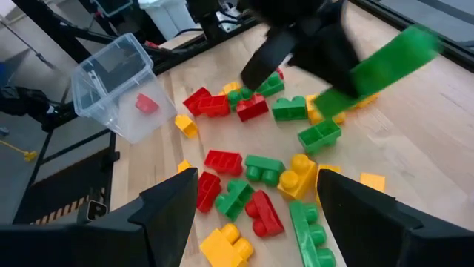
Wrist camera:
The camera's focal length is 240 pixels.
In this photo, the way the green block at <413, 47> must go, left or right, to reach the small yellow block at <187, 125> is left.
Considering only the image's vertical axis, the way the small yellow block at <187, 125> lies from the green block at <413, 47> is down.
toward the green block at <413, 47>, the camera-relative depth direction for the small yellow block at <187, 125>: closer
